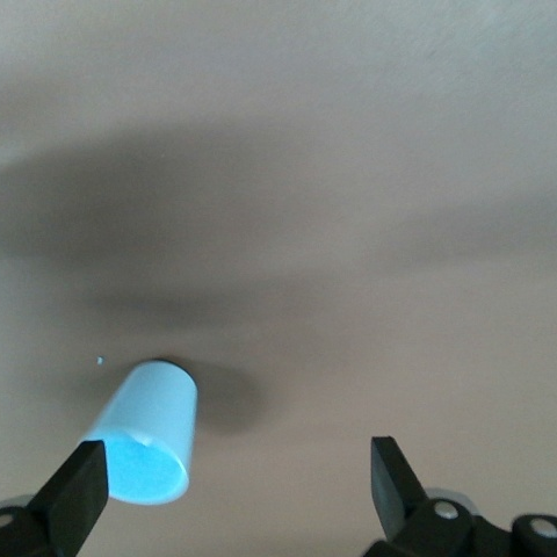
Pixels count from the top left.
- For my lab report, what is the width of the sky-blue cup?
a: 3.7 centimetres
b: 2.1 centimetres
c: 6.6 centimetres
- c
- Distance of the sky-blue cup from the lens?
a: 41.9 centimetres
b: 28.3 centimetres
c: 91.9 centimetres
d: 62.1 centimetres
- b
